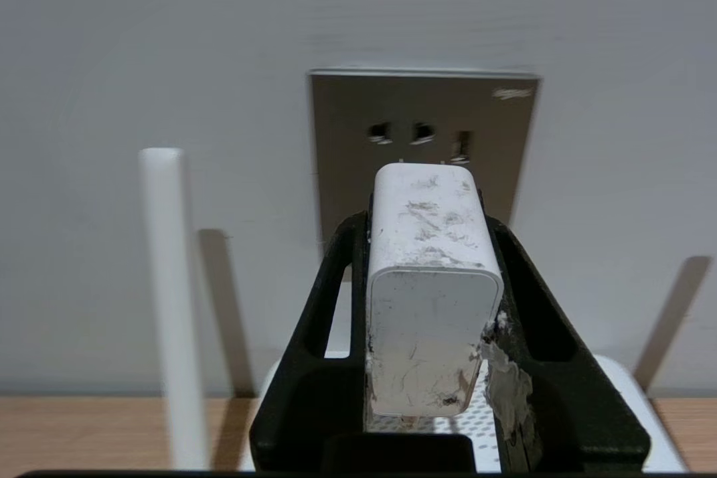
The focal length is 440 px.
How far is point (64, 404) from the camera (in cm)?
25.2
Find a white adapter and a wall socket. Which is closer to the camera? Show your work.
White adapter: pixel (435, 280), depth ~ 8.5 cm
Wall socket: pixel (408, 116), depth ~ 16.0 cm
Compare the depths: 8.5 < 16.0
Closer to the camera: white adapter
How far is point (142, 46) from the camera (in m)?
0.15
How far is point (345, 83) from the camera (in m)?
0.15
